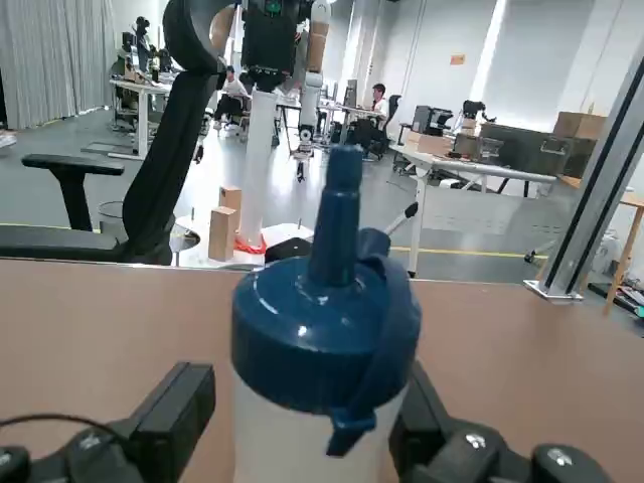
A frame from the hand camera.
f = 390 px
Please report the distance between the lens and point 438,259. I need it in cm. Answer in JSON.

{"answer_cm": 274.1}

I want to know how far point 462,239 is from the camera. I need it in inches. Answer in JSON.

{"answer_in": 127.8}

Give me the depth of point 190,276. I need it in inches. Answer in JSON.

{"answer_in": 17.1}

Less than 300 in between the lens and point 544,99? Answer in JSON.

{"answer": true}

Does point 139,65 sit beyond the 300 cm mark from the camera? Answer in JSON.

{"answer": true}

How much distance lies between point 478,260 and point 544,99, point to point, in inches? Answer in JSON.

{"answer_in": 97.7}

